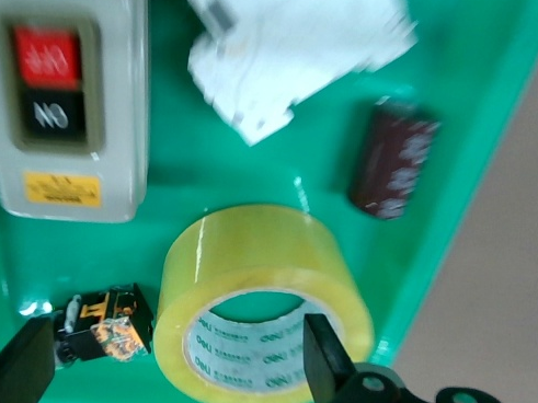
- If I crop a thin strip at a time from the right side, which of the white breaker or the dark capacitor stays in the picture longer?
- The white breaker.
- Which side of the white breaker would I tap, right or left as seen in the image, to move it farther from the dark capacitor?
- Right.
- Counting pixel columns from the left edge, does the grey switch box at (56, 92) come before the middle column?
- Yes.
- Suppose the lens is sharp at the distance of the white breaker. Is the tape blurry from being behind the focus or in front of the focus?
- Behind the focus.
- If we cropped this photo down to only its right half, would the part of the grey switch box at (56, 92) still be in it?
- No.
